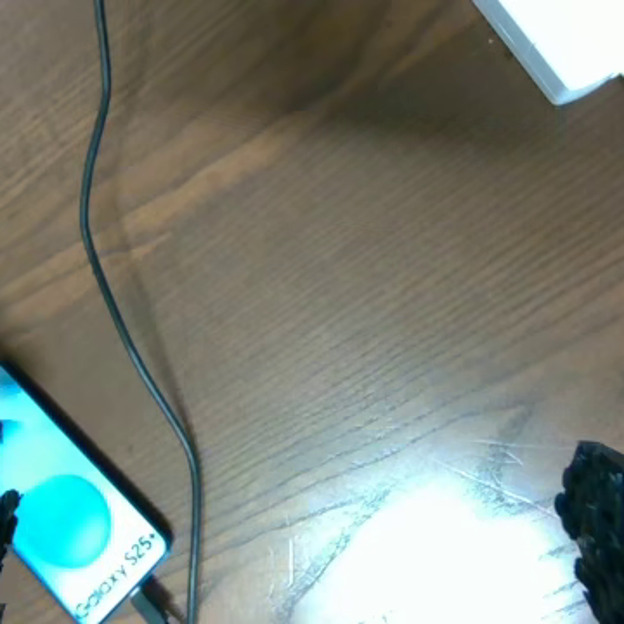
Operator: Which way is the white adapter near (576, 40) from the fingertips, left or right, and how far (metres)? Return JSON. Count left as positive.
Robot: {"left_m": -0.139}
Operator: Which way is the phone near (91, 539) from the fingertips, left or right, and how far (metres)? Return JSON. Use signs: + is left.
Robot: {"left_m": 0.100}
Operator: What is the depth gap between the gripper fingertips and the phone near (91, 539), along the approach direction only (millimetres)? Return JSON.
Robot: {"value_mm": 168}
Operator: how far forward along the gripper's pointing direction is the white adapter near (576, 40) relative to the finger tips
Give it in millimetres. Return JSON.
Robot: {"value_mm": 205}
